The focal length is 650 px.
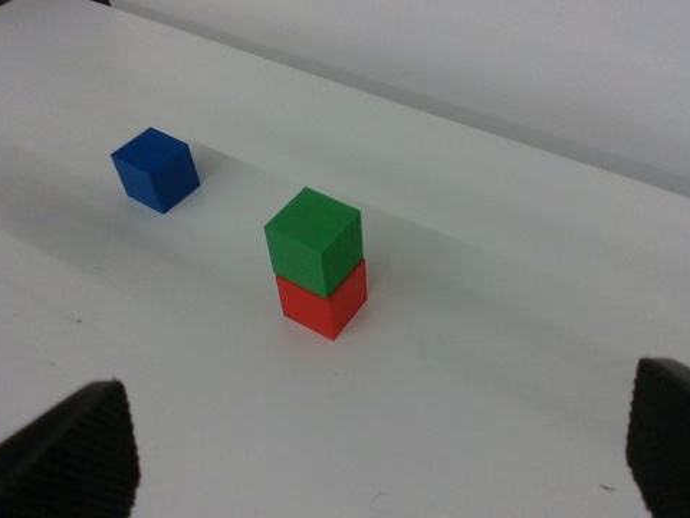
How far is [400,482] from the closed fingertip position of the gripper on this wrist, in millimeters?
333

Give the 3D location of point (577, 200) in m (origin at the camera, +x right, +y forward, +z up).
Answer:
(0.219, 0.613, 0.055)

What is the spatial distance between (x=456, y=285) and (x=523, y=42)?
0.288 m

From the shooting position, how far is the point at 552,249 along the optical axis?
571 mm

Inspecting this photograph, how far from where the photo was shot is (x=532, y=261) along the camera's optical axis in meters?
0.562

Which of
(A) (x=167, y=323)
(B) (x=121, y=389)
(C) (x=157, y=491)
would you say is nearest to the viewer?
(B) (x=121, y=389)

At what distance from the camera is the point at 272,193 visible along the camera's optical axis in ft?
2.057

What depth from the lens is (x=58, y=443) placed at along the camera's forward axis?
0.096 meters

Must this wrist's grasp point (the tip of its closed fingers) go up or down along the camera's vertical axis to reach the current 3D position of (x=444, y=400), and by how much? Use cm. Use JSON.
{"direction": "down", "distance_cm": 7.0}

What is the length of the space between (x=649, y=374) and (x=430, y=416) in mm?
359

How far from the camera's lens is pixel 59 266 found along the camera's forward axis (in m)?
0.570

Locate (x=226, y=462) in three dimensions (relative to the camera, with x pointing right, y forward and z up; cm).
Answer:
(-8.1, 44.2, -13.8)

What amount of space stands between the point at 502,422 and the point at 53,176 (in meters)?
0.488

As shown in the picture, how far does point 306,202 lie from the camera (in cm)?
46.4

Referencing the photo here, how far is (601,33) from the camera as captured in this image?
0.621 metres

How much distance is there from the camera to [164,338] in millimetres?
514

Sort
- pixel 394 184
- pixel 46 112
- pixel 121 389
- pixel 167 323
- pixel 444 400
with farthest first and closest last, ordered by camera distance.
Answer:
pixel 46 112 > pixel 394 184 > pixel 167 323 > pixel 444 400 > pixel 121 389

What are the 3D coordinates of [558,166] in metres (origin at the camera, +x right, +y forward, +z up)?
(0.213, 0.649, 0.092)

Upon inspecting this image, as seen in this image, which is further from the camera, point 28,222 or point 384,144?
point 384,144

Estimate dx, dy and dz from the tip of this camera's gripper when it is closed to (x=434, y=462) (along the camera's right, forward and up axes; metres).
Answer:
(0.053, 0.320, -0.105)

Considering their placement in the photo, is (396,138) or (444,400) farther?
(396,138)

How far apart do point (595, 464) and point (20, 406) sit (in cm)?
40.8

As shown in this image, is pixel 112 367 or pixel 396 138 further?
pixel 396 138

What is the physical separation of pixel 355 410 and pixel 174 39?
0.565 metres

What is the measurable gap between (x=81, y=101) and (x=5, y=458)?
2.365ft

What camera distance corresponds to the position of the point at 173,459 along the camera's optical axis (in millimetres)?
445

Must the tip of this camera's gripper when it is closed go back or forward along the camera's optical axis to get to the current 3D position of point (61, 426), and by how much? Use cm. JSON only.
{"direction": "back", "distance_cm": 1.9}
